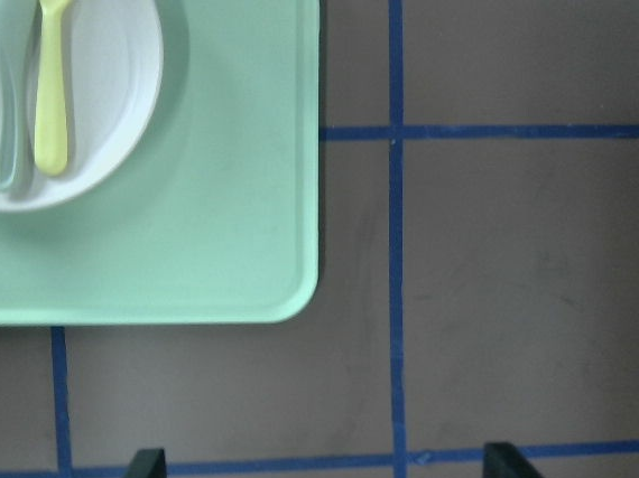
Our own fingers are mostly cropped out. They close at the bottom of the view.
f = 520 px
To get the tool pointing straight at the small pale-yellow plastic fork, which way do I go and by how much? Answer in a sentence.
Answer:
In the plane normal to the approach direction, the tool must move to align with the small pale-yellow plastic fork by 6.5in to the left and 5.3in up.
Horizontal and vertical move so the jaws point at the round off-white plate seen at 114,62? Answer in a sentence.
Answer:
Lining up the fingers on the round off-white plate seen at 114,62 means moving them 4.9in to the left and 6.9in up.
What is the lateral distance, with direction, from the gripper tips to the light-green tray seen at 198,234? Answer in a sentence.
Answer:
Measured left/right from the fingertips, the light-green tray sits 2.8in to the left.
What is the projected distance from the fingertips to the grey-green spoon along the approach direction? Answer in a sentence.
Answer:
Ignoring sideways offset, the grey-green spoon is ahead of the fingertips along the tool axis by 7.5in.
In the image from the wrist camera, what shift lines the gripper up on the grey-green spoon? Answer in a sentence.
Answer:
The planar move that aligns the end effector with the grey-green spoon is 7.5in to the left and 7.9in up.
Does the robot need to move its hand up or down, as its camera sees things, to point at the light-green tray? Answer in a sentence.
Answer:
In the camera picture, the vertical way to aim at the light-green tray is up.
